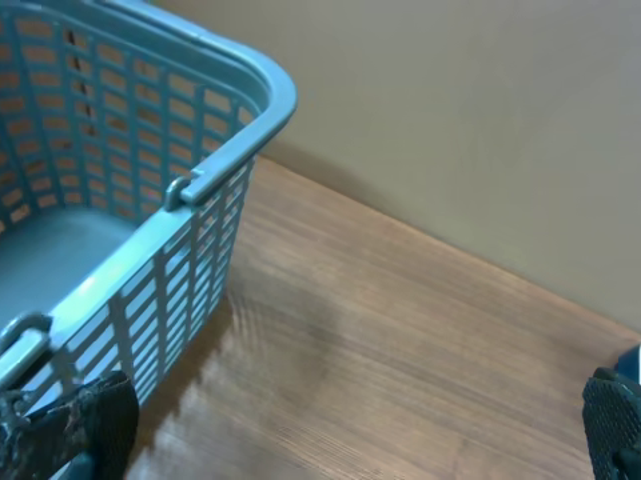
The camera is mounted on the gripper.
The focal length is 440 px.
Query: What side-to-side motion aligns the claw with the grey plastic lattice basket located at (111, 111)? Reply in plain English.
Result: Just about 24.1 cm left.
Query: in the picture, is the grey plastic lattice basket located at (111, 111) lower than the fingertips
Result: No.
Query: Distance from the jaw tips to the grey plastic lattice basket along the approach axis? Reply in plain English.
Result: 35.1 cm from the fingertips.
